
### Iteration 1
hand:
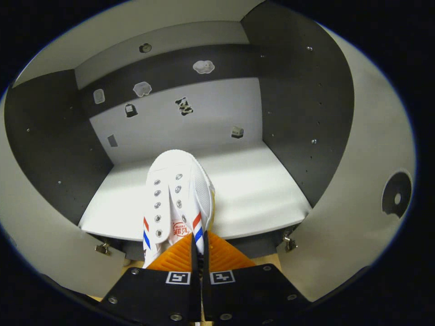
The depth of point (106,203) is 10.2 in.
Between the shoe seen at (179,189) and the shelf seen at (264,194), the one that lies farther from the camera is the shelf.
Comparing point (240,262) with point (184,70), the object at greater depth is point (184,70).
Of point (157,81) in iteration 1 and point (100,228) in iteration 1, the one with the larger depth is point (157,81) in iteration 1.

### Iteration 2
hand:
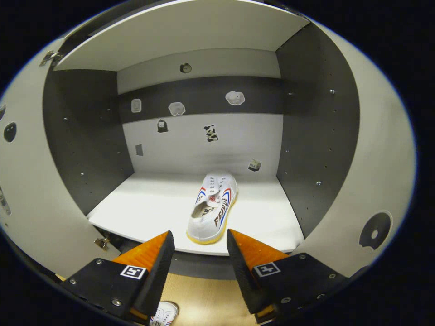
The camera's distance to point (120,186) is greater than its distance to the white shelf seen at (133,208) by 3.3 in.
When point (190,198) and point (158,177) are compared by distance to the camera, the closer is point (190,198).
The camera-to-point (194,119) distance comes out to 14.7 in.
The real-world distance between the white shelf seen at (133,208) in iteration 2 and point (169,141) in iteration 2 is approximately 9.4 in.

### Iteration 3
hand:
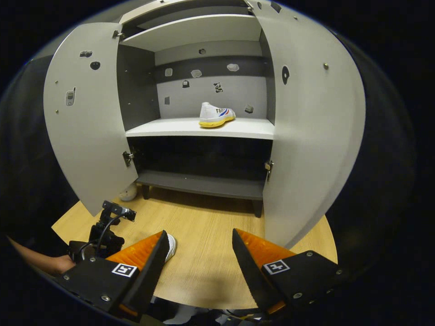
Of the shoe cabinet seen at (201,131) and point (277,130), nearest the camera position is point (277,130).
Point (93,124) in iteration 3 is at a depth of 10.9 in.
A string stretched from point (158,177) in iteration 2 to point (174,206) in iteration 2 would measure 6.6 in.
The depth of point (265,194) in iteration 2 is 13.7 in.
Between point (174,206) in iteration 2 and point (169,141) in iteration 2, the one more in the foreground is point (174,206) in iteration 2.
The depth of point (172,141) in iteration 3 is 27.2 in.
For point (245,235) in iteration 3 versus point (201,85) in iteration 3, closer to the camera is point (245,235) in iteration 3.
